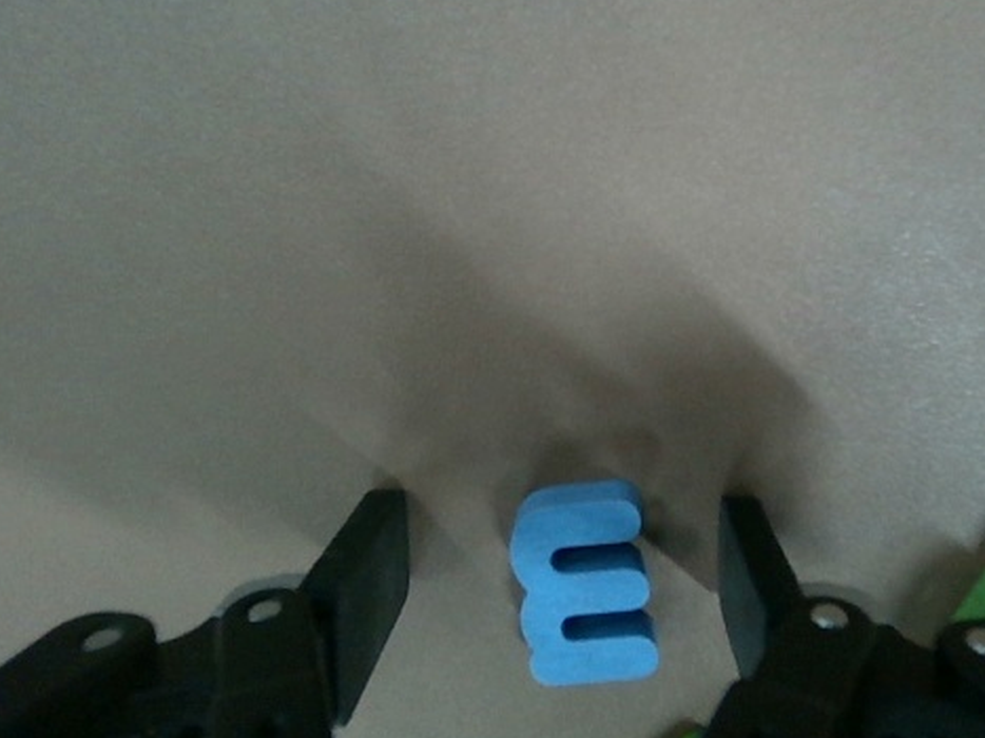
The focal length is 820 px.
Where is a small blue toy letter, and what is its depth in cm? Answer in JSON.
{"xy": [576, 559], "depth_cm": 14.7}
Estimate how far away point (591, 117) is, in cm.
13.4
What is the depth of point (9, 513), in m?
0.152
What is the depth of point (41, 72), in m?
0.135
